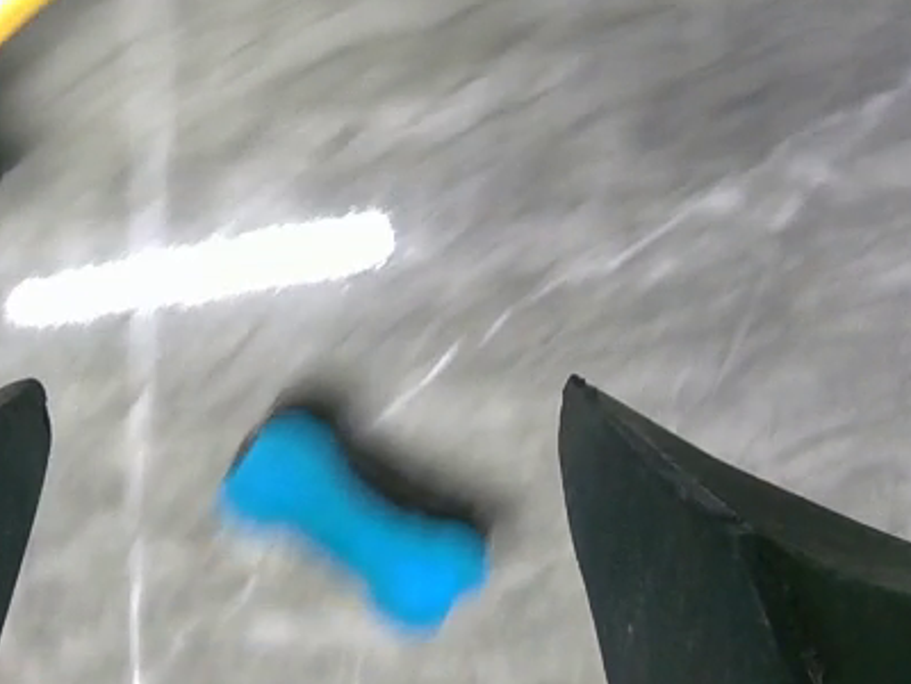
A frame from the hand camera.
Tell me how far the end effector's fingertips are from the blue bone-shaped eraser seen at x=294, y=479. 0.090 m
